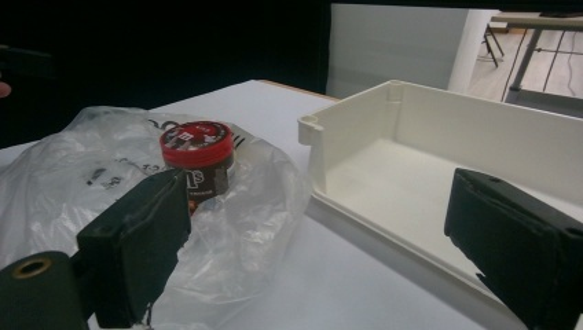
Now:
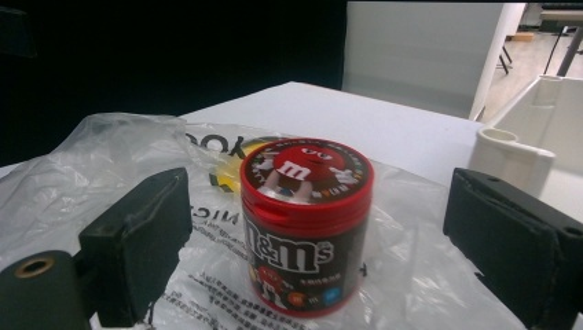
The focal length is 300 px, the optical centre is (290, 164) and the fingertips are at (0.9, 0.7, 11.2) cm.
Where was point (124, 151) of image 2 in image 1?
[108, 131]
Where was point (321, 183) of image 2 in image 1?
[196, 142]
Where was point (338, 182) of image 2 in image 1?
[204, 141]
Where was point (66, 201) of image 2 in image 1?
[69, 159]
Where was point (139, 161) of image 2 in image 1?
[120, 139]
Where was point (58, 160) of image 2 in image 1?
[66, 135]
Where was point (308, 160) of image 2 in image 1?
[196, 131]
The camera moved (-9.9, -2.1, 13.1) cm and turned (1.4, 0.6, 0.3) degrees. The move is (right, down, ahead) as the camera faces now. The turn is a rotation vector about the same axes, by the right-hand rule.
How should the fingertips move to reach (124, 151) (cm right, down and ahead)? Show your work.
Same point in image 1: (108, 131)
Lens distortion: small, but there's too little parallax to triangulate reliably
Depth ≈ 24.3 cm
Right of the camera ≈ -13.6 cm
Down from the camera ≈ -1.0 cm
Offset = (right, down, depth) − fingertips = (-13.6, -1.0, 24.3) − (0.9, 0.7, 11.2) = (-14.5, -1.7, 13.1) cm
If I closed now, would that point be between the fingertips? no
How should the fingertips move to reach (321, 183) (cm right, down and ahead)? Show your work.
Same point in image 1: (196, 142)
Lens distortion: small
Without the rotation = (196, 142) rotated by (-1.4, -0.6, -0.3) degrees = (193, 150)
Disparity in x = 193 − 321 = -128 px
Pixels from centre = 193 − 290 = -97 px
Depth = (focal length × move right − pixels from centre × move ahead) ÷ disparity = (300 × (-9.9) − (-97) × 13.1) ÷ (-128) = (-2970 − (-1270.7)) ÷ (-128) = -1699.3 ÷ (-128) = 13.3 cm
Right of the camera = (x − centre x) × depth ÷ focal length = (321 − 290) × 13.3 ÷ 300 = 1.4 cm
Down from the camera = (y − centre y) × depth ÷ focal length = (183 − 164) × 13.3 ÷ 300 = 0.8 cm
Offset = (right, down, depth) − fingertips = (1.4, 0.8, 13.3) − (0.9, 0.7, 11.2) = (0.5, 0.1, 2.1) cm
If I closed now, would that point be between the fingertips? no
